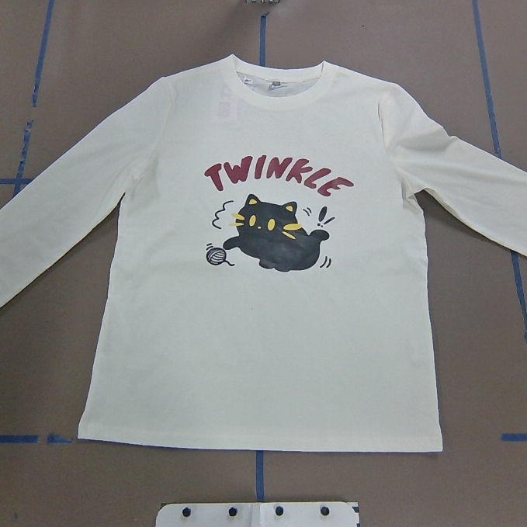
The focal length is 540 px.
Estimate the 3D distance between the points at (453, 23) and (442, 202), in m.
0.39
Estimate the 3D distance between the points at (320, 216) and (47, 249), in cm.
43.3
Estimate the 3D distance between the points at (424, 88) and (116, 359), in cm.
69.6
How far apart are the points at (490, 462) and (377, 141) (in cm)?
52.4
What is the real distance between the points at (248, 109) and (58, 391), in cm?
54.4
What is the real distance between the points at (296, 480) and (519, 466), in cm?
30.8
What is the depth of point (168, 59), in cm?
98.3
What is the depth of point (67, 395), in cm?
77.3
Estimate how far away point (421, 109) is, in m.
0.94
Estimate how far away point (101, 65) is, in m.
0.98
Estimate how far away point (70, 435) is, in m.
0.76
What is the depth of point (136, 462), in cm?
74.1
